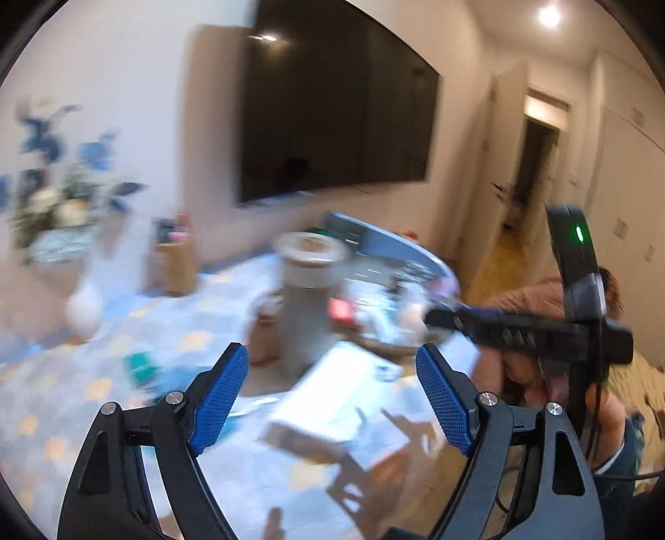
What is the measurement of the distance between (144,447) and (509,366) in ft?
4.459

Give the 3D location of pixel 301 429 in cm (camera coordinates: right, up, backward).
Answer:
(-2.8, -15.4, -22.6)

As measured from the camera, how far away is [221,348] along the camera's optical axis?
36.3 cm

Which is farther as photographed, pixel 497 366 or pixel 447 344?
pixel 497 366

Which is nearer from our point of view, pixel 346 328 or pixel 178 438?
pixel 178 438

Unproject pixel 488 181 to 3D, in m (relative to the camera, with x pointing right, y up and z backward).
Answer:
(1.315, 0.794, -1.702)

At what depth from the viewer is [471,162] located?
1939 millimetres

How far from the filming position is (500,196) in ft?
4.806

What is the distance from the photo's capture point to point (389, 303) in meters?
0.389

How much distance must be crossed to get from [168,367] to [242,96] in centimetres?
46.2

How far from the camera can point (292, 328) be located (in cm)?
27.3

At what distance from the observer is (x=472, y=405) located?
0.220 feet

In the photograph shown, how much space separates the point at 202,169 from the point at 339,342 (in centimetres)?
43.1

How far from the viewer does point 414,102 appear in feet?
2.408

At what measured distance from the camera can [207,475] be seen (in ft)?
0.654

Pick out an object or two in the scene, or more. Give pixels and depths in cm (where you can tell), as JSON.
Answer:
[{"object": "wooden holder", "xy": [176, 266], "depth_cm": 41.5}, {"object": "wall TV", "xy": [333, 104], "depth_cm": 50.2}, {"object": "grey lidded canister", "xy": [308, 290], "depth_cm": 24.3}, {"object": "flower vase", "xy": [83, 307]}, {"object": "teal cloth", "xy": [143, 367], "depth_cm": 27.6}, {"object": "flat white box", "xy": [336, 394], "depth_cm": 26.9}]

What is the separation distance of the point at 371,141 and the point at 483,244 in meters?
1.517

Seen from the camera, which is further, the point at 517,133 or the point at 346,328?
the point at 517,133
